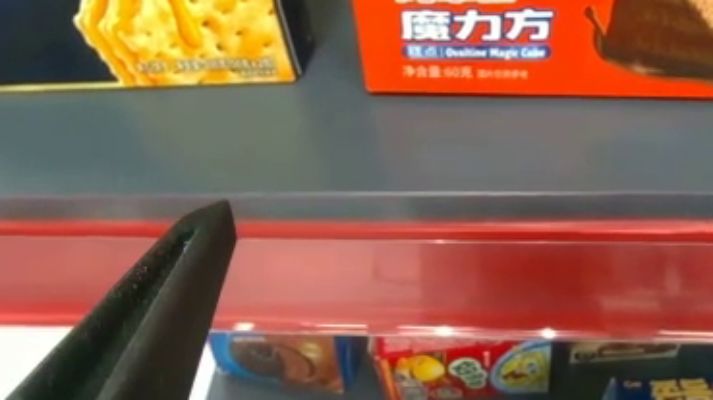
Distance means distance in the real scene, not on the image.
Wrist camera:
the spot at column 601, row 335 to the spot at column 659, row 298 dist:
1 in.
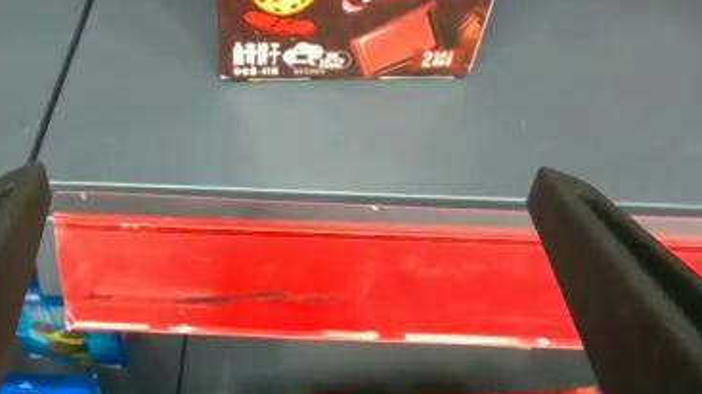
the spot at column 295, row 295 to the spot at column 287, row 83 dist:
3 in.
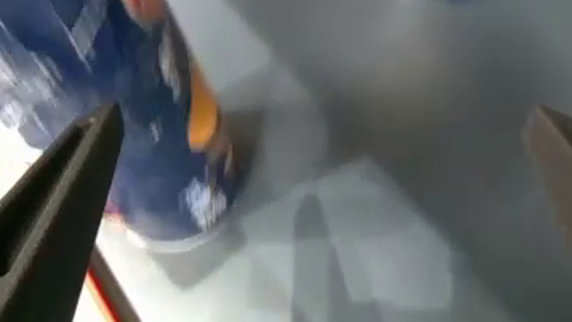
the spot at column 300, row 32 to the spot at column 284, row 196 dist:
4 in.
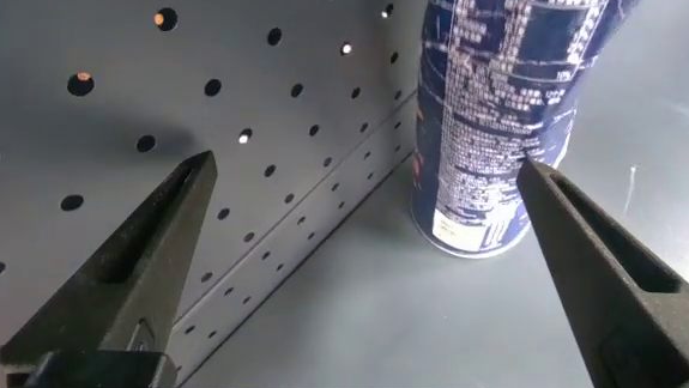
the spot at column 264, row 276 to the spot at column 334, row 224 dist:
2 in.
